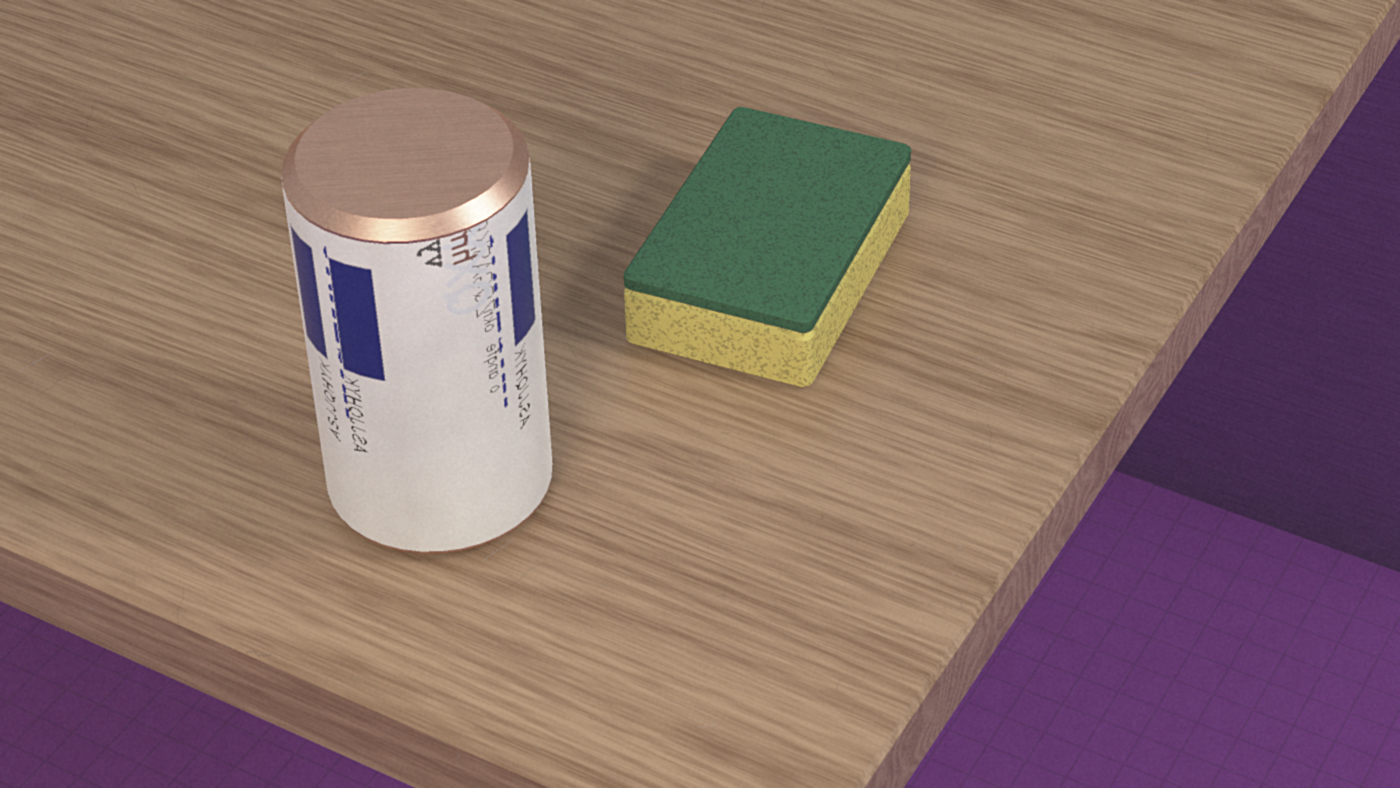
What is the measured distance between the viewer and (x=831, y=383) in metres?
0.85

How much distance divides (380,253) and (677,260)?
5.95 inches

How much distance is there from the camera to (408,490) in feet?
2.54

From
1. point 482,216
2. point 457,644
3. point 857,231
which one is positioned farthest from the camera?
point 857,231

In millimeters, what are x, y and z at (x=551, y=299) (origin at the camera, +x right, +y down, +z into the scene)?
(-47, -30, 880)

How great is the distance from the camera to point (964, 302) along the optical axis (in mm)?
876

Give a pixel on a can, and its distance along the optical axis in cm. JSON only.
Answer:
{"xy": [421, 316], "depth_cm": 73.2}

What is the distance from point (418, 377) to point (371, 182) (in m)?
0.06

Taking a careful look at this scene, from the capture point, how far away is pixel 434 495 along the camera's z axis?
2.545ft

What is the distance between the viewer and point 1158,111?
949 mm

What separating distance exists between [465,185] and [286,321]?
0.17m

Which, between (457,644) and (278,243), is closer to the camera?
(457,644)

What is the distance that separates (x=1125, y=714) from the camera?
5.079 ft

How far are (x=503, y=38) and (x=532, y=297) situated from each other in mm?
252

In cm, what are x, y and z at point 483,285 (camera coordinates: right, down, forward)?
(-5.7, -2.9, 73.4)

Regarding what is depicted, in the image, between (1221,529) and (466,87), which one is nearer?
(466,87)

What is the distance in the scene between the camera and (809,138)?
89.4 cm

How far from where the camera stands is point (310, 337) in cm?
75.9
